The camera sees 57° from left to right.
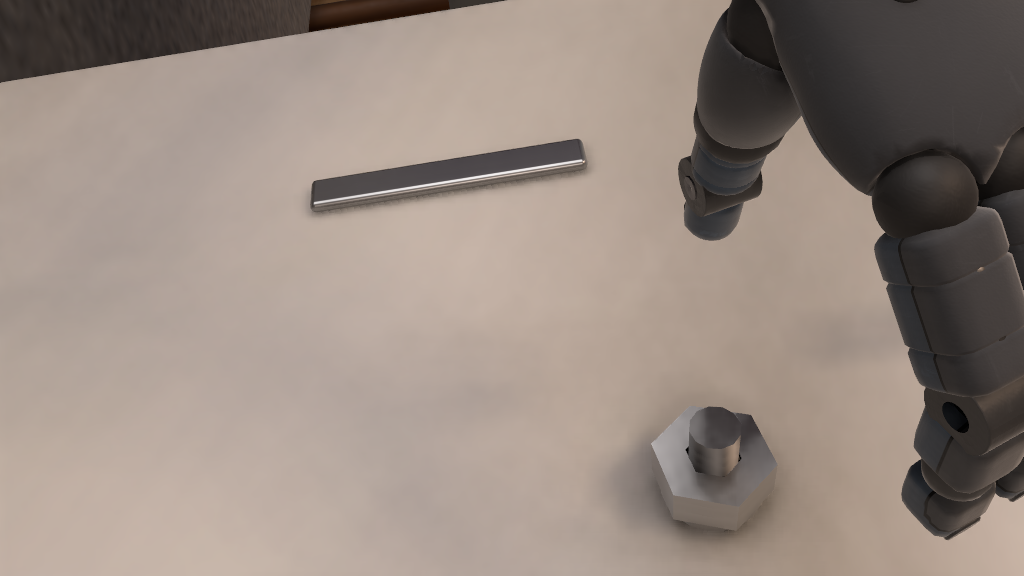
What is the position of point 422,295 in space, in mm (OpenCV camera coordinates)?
(-37, 3, 391)

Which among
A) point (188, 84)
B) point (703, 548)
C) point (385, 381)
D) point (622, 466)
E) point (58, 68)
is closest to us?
point (703, 548)

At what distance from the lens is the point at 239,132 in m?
0.487

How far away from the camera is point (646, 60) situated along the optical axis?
0.486 m

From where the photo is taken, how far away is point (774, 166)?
419 mm

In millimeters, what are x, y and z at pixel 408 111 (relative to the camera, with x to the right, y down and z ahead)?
(-53, -90, 481)

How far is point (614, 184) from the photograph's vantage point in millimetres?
424

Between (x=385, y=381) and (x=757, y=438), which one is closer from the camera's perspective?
(x=757, y=438)

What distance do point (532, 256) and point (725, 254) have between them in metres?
0.080

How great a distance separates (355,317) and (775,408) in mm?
170

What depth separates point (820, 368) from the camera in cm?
34.2

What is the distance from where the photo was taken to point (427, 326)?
37.9cm

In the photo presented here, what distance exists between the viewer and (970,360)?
0.173m

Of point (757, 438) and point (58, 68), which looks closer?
point (757, 438)

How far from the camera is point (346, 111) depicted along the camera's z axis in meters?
0.488

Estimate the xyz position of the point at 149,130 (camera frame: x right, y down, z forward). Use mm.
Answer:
(-192, -83, 498)

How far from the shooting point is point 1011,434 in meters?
0.178

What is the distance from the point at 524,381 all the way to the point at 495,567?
0.247 ft

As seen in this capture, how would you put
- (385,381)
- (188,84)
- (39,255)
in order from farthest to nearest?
(188,84) > (39,255) > (385,381)

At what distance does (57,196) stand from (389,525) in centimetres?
26.9

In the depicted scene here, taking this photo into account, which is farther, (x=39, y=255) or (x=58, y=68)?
(x=58, y=68)

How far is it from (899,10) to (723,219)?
0.099 m

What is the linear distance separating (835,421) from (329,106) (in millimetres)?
302
